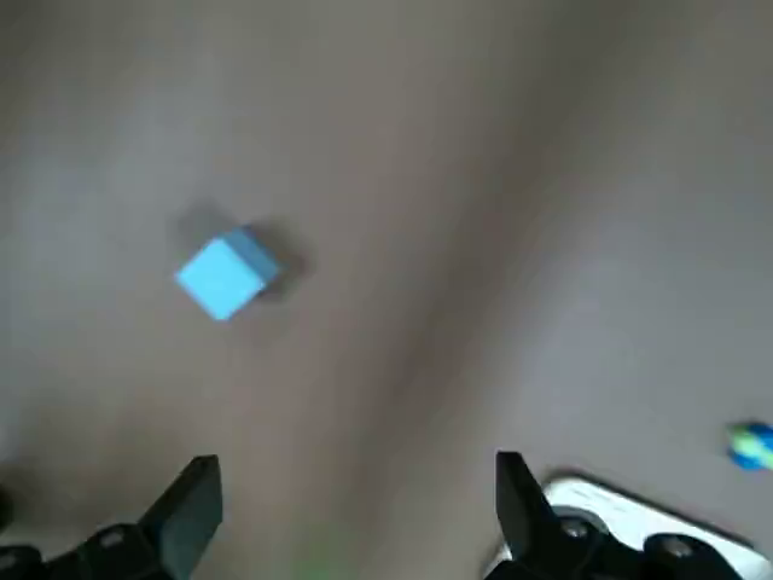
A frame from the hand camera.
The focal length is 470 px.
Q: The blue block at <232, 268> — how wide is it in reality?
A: 8.1 centimeters
